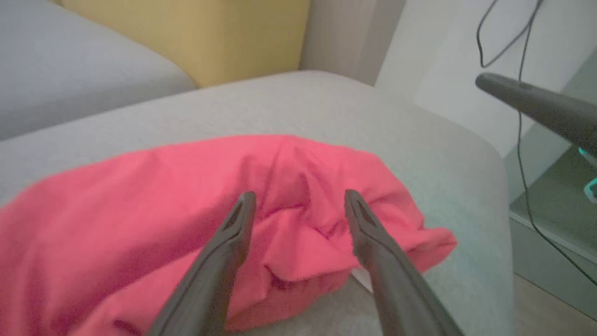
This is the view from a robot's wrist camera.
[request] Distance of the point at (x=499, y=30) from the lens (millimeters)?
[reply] Around 532mm
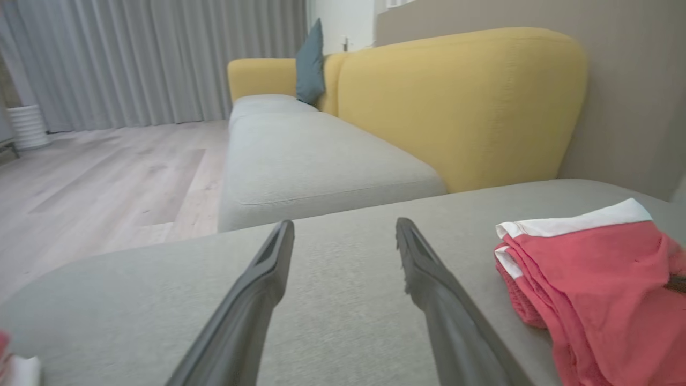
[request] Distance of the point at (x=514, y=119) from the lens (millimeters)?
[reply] Around 587mm
